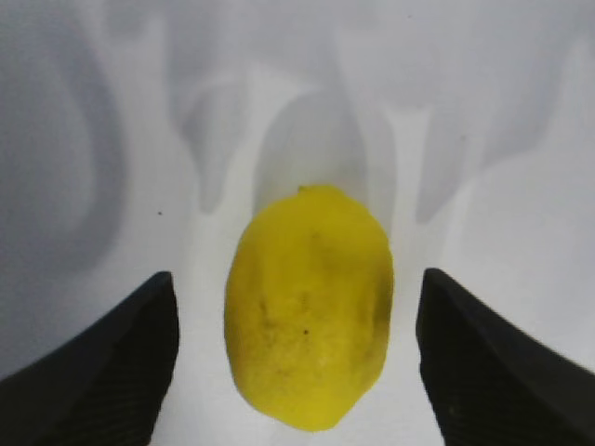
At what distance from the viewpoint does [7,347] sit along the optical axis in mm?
166

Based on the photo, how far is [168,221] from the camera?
0.151 meters

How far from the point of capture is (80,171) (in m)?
0.149

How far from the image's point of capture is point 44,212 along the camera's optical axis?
0.502ft

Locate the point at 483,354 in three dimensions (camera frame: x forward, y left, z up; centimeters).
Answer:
(8.2, -3.3, -2.6)

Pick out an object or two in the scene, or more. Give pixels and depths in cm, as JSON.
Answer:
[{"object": "lemon", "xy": [309, 307], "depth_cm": 10.7}]

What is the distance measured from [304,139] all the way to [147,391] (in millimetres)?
82

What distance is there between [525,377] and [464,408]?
23mm

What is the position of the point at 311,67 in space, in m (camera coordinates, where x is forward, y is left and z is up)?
(0.138, -0.004, 0.042)

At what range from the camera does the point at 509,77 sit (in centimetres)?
13.8

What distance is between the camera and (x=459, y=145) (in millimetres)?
141

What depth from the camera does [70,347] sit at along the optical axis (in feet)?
0.269

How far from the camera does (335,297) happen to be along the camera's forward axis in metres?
0.107

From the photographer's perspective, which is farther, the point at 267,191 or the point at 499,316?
the point at 267,191

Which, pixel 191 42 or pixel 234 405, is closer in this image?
pixel 191 42

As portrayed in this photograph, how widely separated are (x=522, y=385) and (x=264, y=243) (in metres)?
0.063

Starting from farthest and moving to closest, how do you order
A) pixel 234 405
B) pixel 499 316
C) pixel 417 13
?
1. pixel 234 405
2. pixel 417 13
3. pixel 499 316

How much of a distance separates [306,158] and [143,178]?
53 mm
